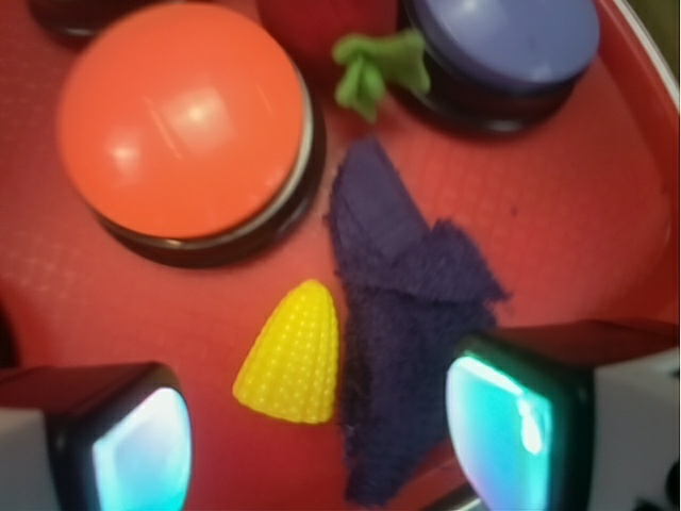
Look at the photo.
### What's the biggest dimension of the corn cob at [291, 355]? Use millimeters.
About 39 millimeters, I think.

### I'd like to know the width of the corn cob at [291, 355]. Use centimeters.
Just about 2.7 centimeters.

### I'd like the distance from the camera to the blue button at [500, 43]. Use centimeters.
10.6 centimeters.

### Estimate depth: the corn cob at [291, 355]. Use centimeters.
10.5 centimeters.

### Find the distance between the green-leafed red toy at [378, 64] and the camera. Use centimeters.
Somewhere near 10.4 centimeters.

